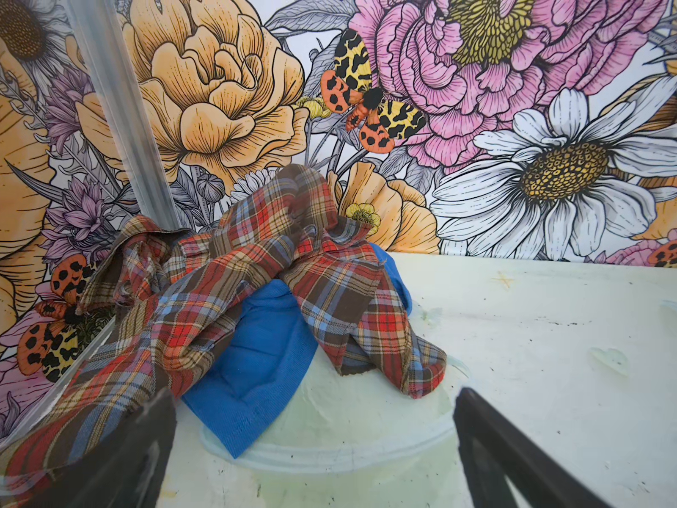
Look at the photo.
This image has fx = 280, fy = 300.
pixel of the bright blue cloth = 263,352
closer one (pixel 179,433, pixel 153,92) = pixel 179,433
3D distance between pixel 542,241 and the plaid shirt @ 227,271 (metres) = 0.49
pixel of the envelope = No envelope visible
